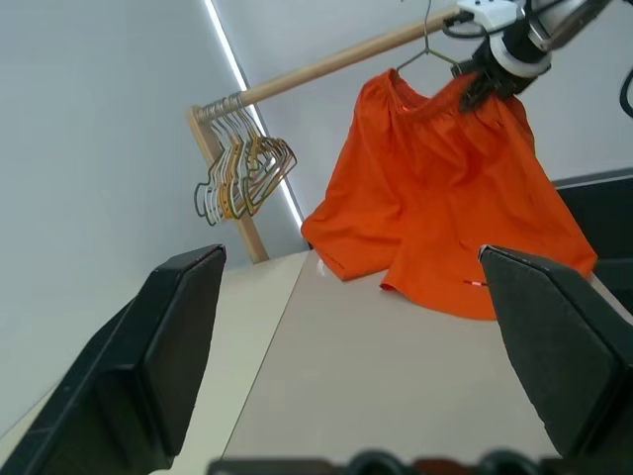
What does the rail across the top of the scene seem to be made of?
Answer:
Light-coloured wood
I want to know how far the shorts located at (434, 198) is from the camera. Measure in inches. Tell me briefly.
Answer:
I'd estimate 24.4 in.
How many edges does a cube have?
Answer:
Twelve edges
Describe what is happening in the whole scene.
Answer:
A robot gripper at the upper right is at the waistband of a piece of bright orange clothing beside a hanger on a rail. More hangers are bunched together at the far end of the rail, above a pale work surface. The dark jaws of another gripper frame the view at the left and right.
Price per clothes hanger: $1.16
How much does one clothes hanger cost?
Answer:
$1.16
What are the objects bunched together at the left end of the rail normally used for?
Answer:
They are used for hanging up clothes.
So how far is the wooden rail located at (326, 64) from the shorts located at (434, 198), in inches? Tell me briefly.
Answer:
Approximately 11.8 in.
